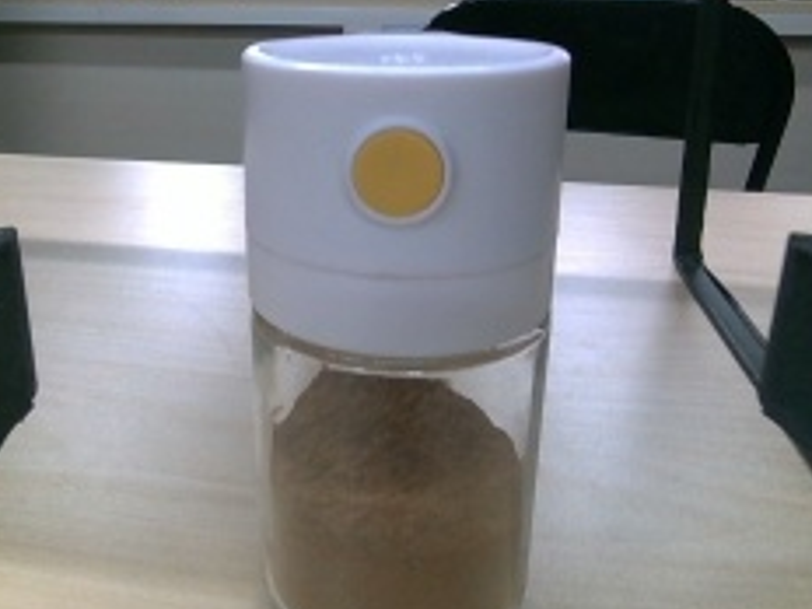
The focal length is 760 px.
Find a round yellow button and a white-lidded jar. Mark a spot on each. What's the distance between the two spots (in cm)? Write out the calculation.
Round yellow button: pixel (400, 169), depth ≈ 11.7 cm
White-lidded jar: pixel (404, 124), depth ≈ 11.5 cm
Difference across the image ≈ 0.7 cm
Depth difference = 11.7 − 11.5 = 0.2 cm
Distance = √(difference across the image² + depth difference²) = √(0.7² + 0.2²) = 0.7 cm
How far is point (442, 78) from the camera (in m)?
0.114
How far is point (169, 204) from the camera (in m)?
0.490
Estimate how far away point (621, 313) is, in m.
0.334
